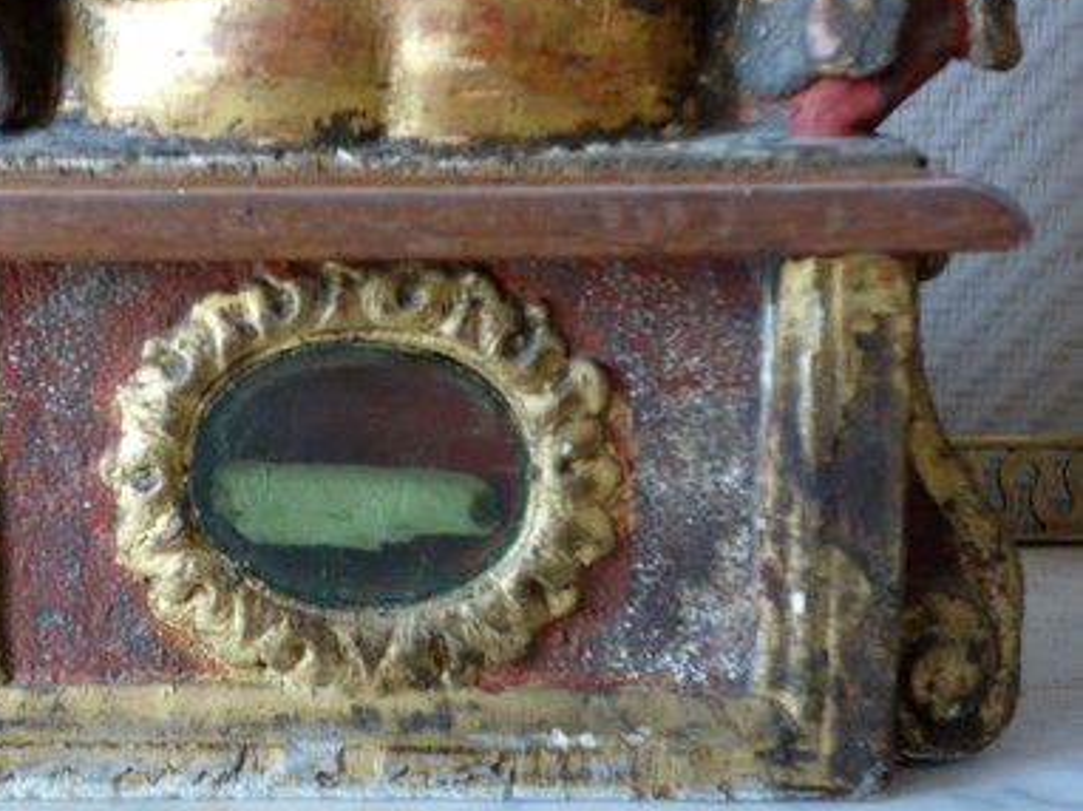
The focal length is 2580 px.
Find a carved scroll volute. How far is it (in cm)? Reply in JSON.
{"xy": [954, 599], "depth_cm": 54.6}
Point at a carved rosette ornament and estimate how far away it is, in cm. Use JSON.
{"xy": [378, 321], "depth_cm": 52.6}
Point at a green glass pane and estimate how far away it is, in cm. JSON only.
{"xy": [358, 474], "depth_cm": 53.5}
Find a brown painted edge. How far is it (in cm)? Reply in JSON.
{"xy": [364, 219], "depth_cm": 50.2}
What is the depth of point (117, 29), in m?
0.550
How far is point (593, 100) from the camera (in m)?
0.541
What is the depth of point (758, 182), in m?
0.509
